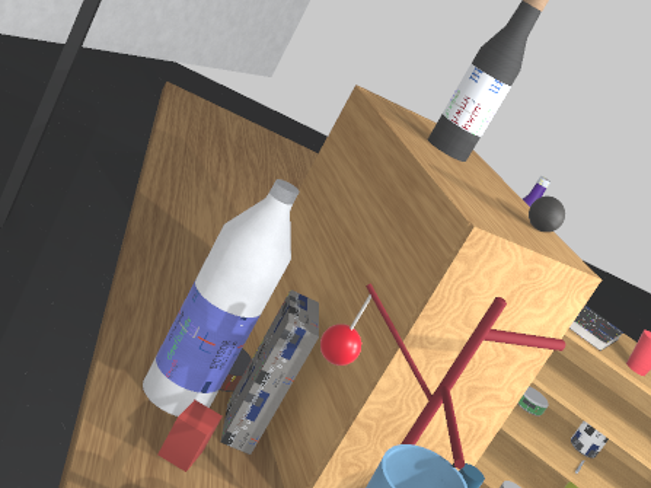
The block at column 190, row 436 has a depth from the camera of 1.004m.
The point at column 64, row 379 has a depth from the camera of 2.197m.
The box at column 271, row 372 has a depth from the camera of 1.060m.
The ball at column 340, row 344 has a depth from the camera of 0.902m.
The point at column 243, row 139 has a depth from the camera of 2.261m.
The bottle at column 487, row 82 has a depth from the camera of 1.134m.
